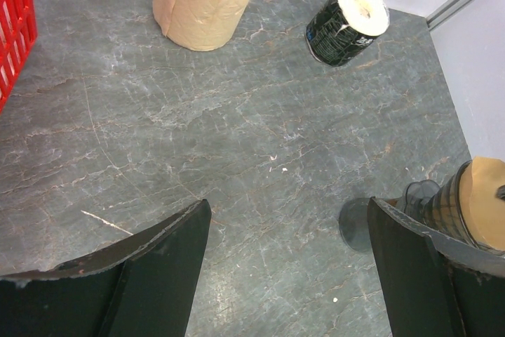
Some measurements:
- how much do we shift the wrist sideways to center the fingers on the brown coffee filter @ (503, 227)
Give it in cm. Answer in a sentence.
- The left-right offset of the brown coffee filter @ (503, 227) with respect to the end effector is 20.2 cm to the right.
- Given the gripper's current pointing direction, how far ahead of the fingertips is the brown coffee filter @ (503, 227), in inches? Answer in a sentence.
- Moving straight along its axis, the tool tip reaches the level of the brown coffee filter @ (503, 227) after 2.3 in.
